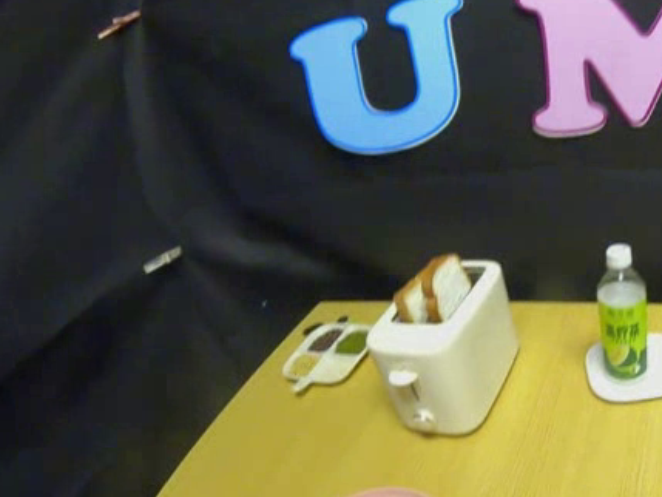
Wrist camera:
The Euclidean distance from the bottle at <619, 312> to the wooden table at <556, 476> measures 24.1 centimeters.
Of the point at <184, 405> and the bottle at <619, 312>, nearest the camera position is the bottle at <619, 312>.
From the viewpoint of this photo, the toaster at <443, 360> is 56.3 centimeters away.
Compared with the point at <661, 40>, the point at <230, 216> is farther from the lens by 64.0 centimeters.
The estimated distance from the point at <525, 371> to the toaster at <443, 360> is 19.7 centimeters.
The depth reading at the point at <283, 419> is 80.8 centimeters.
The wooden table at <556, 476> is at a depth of 47.0 centimeters.
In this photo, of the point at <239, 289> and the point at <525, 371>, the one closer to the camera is the point at <525, 371>.
